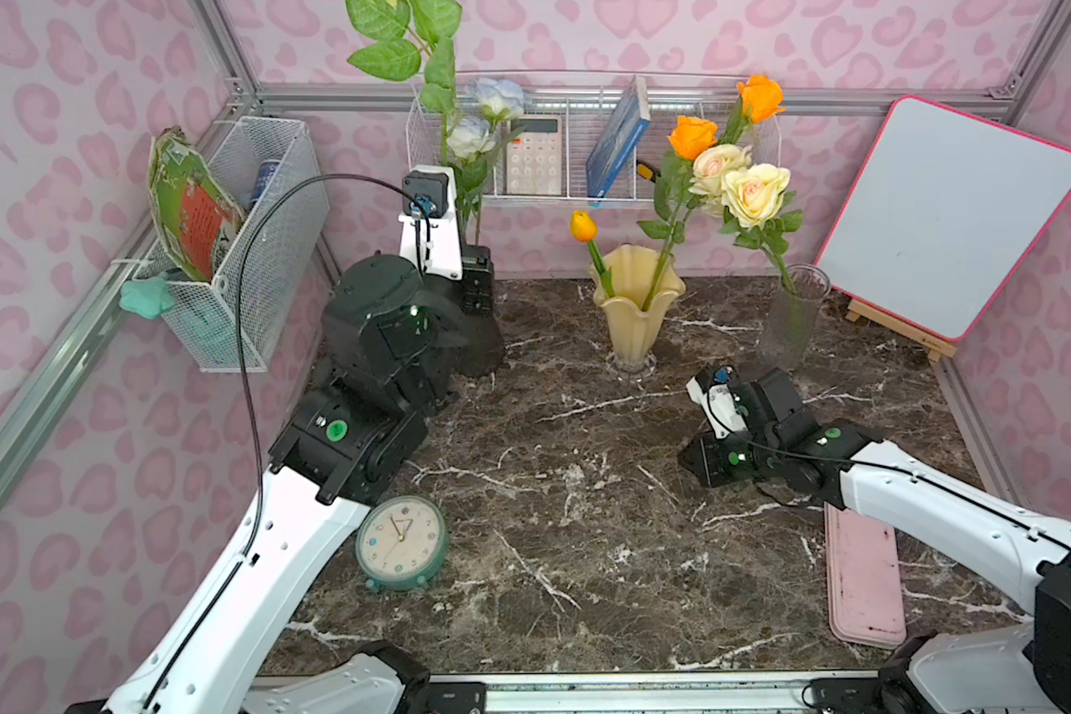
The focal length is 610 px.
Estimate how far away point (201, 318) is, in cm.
74.1
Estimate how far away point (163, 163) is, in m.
0.704
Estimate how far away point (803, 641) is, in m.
0.807
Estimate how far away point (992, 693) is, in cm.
55.0
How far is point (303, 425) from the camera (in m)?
0.436
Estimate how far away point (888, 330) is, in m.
1.109
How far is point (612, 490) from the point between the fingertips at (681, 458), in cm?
15.1
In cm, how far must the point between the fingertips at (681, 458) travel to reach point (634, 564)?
17.0
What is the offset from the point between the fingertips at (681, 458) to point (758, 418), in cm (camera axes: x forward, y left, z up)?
-17.1, -6.2, 8.1
